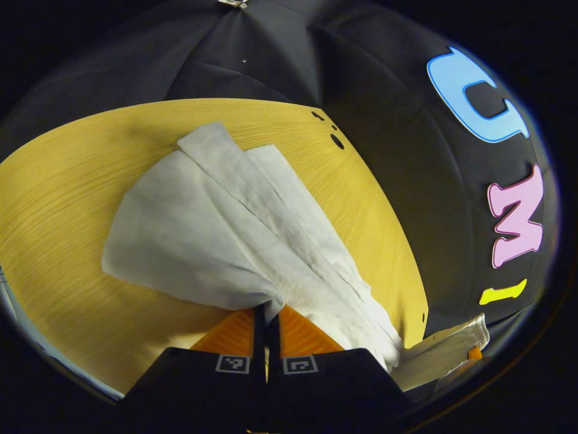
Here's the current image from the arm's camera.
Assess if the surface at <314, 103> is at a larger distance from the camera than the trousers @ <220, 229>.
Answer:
Yes
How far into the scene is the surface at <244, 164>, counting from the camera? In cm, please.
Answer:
17.3 cm
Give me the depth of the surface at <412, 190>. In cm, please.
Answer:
50.8 cm
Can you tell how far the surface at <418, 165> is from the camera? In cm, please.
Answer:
44.9 cm
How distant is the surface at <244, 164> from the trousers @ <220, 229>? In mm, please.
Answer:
78 mm
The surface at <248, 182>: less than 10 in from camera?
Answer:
Yes
